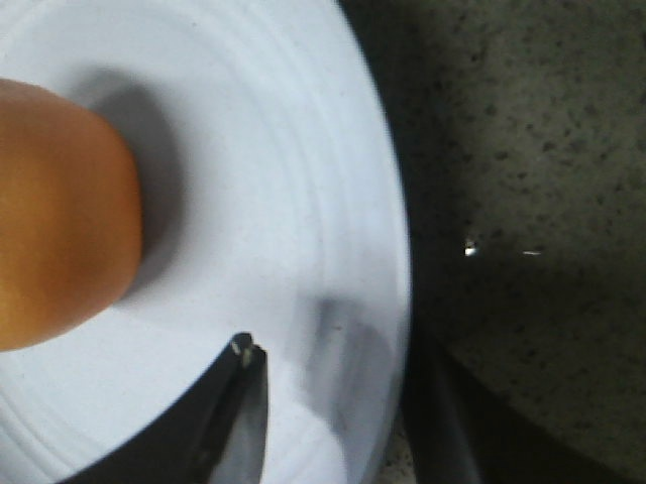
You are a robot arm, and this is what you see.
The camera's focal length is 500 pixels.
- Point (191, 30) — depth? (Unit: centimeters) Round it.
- 14 centimeters from the camera.
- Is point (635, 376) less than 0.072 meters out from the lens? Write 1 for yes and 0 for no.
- 0
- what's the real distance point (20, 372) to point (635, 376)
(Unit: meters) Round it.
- Estimated: 0.21 meters.
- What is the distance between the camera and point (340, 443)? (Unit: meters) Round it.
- 0.12 meters from the camera.
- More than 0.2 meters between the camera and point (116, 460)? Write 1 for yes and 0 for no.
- 0
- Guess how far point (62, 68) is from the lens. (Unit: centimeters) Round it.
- Close to 16 centimeters.
